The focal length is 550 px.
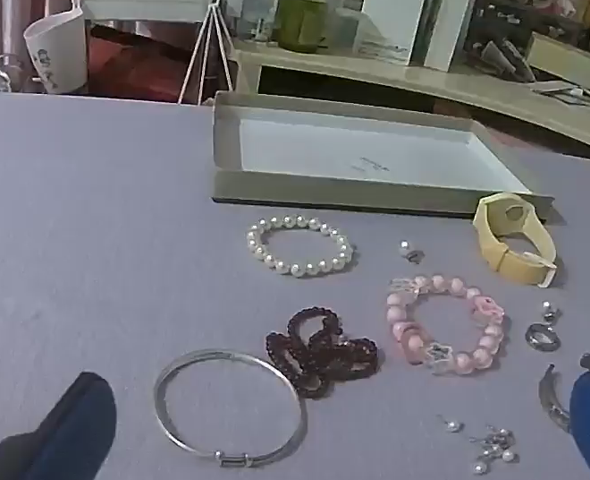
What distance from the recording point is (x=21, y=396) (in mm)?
232

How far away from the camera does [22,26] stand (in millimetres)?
1029

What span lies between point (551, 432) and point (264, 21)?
2.610 feet

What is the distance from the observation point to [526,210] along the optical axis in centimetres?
40.9

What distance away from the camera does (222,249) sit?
362mm

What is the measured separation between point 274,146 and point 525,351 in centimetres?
30.4

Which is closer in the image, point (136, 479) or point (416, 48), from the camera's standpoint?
point (136, 479)

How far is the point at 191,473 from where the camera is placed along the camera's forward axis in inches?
8.52

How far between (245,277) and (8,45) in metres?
1.038

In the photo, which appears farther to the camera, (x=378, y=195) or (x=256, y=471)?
(x=378, y=195)

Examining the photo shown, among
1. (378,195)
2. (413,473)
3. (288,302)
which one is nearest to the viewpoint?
(413,473)

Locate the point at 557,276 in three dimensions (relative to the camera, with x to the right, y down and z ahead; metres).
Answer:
(0.201, 0.029, 0.390)

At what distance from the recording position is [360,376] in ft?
0.914

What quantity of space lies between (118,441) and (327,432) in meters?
0.096

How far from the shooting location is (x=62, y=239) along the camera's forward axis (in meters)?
0.342

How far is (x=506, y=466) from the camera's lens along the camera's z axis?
0.772 ft

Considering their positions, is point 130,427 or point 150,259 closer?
point 130,427

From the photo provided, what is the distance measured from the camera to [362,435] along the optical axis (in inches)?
9.69

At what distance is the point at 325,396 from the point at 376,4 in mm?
835

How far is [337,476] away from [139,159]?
0.326 metres

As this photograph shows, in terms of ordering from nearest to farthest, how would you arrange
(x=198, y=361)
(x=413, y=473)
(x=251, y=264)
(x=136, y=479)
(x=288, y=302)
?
(x=136, y=479) < (x=413, y=473) < (x=198, y=361) < (x=288, y=302) < (x=251, y=264)

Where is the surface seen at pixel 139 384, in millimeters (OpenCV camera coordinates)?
(-76, 70, 253)

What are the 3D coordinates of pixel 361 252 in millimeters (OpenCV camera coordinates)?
(46, 8, 383)
